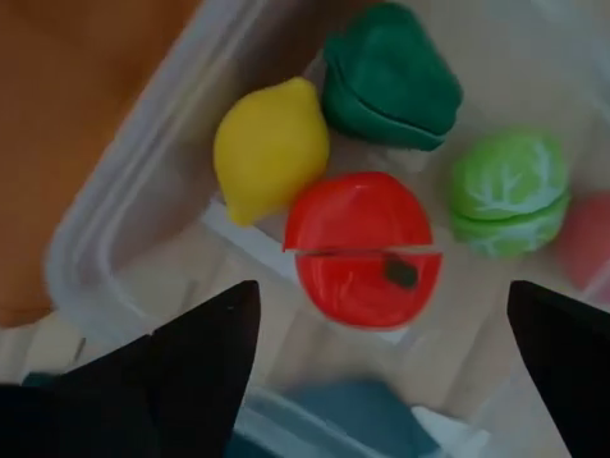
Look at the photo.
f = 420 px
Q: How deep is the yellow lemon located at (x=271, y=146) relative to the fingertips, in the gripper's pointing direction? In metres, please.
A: 0.051 metres
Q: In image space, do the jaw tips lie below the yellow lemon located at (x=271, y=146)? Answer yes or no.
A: Yes
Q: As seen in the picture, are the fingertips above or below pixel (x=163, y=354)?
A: Above
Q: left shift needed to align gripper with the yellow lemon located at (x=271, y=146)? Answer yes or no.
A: Yes
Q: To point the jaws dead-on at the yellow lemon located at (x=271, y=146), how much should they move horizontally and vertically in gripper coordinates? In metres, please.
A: Left by 0.038 metres and up by 0.034 metres
